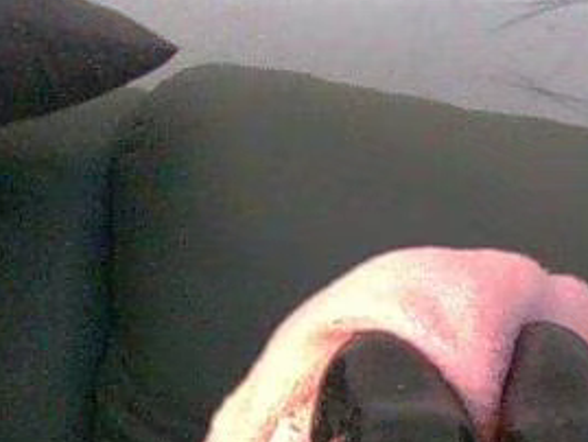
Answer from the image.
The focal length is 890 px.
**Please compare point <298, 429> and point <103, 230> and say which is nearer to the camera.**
Point <298, 429> is closest.

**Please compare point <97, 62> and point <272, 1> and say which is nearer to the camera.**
Point <97, 62> is closest.

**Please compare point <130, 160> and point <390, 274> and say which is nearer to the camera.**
Point <390, 274> is closest.

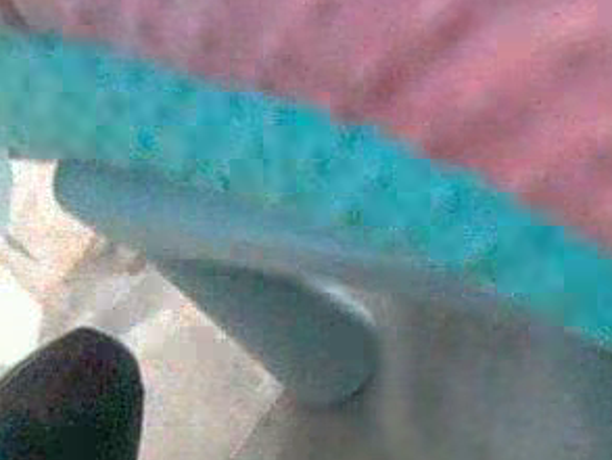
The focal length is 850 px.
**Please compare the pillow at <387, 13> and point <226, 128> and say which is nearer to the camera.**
The pillow at <387, 13> is closest.

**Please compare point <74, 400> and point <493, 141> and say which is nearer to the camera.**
Point <74, 400> is closest.

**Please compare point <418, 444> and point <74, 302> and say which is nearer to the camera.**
Point <418, 444> is closest.

